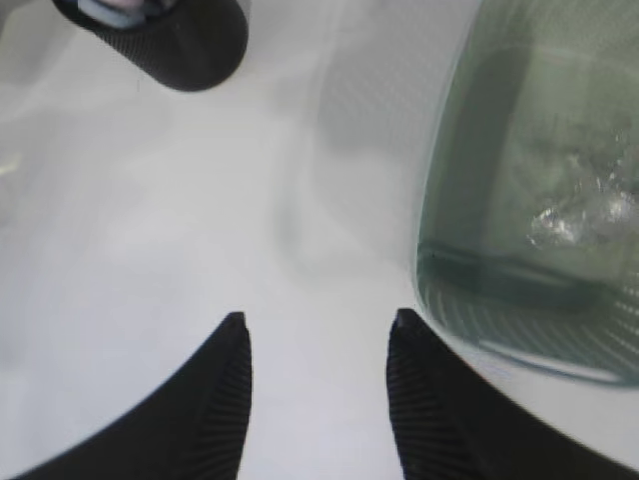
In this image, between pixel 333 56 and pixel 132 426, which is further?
pixel 333 56

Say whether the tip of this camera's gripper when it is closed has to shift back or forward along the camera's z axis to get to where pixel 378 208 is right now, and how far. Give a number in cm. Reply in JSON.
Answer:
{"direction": "forward", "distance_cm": 20.6}

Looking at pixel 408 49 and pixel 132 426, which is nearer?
pixel 132 426

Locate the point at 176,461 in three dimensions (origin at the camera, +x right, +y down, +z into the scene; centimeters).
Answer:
(-1.9, 3.1, 6.3)

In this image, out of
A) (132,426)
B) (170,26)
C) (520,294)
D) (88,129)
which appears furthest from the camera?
(88,129)

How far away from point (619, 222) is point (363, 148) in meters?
0.168

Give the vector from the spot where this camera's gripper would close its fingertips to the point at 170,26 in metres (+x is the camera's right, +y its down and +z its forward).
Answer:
(-0.076, -0.124, 0.131)

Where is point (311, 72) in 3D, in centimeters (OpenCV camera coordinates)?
(-0.7, -10.2, 33.8)

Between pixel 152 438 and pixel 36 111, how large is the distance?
14.07 inches

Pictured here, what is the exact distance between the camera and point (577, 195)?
315 mm

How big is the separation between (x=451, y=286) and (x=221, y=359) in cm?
25.2

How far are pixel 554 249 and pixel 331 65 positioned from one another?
19.0cm

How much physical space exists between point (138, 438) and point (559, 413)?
0.310 metres

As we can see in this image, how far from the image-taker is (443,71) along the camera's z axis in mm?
328

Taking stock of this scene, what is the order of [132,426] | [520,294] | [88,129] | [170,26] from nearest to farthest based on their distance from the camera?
[132,426] < [170,26] < [520,294] < [88,129]

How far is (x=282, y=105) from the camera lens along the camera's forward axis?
1.111 ft

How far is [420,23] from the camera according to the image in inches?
13.06

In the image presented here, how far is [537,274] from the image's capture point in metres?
0.317

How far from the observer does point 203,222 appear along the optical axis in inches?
13.37

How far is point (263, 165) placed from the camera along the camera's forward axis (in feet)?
1.108

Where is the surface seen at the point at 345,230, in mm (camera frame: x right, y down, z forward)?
(16, 7, 329)

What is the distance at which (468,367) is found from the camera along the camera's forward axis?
9.0 cm

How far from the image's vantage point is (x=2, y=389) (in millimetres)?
347

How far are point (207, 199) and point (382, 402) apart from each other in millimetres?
180

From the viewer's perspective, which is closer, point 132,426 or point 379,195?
point 132,426

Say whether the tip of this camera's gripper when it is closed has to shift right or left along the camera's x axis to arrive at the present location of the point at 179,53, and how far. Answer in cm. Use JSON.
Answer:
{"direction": "left", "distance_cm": 7.8}

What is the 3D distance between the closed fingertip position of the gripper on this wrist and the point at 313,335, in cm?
21.2
